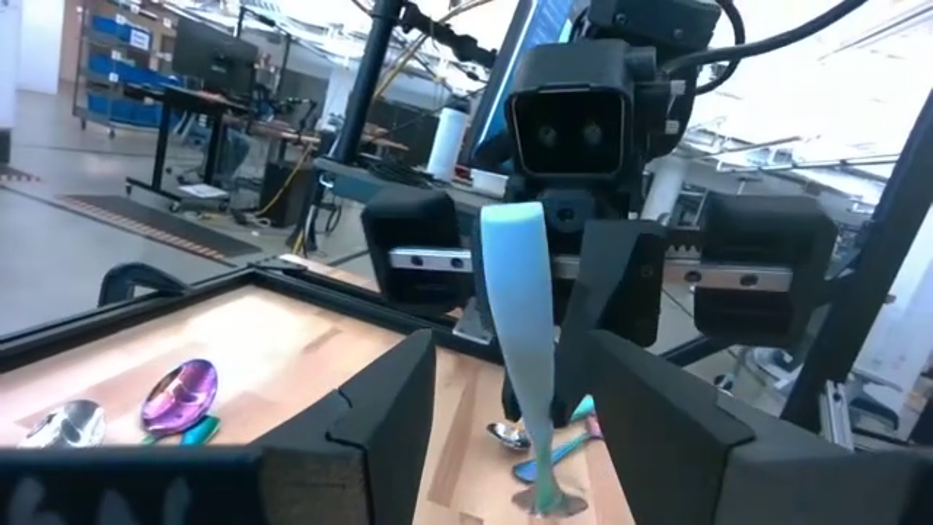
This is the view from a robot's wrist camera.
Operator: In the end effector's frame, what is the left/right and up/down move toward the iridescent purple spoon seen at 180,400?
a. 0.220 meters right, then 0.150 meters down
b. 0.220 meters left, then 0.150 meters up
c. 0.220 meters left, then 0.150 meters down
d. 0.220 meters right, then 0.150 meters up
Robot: c
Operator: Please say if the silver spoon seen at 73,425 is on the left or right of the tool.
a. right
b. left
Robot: b
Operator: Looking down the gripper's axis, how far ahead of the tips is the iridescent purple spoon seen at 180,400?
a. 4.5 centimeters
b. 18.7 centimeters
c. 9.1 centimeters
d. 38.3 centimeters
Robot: b
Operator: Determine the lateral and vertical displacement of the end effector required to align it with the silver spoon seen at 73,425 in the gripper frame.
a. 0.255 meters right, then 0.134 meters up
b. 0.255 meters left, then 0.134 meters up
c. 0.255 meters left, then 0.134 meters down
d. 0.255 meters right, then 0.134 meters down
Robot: c
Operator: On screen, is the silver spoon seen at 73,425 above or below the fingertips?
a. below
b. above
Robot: a
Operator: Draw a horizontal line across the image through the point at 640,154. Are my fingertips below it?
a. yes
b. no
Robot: a
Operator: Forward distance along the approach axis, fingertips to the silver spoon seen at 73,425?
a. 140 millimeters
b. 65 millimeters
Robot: a
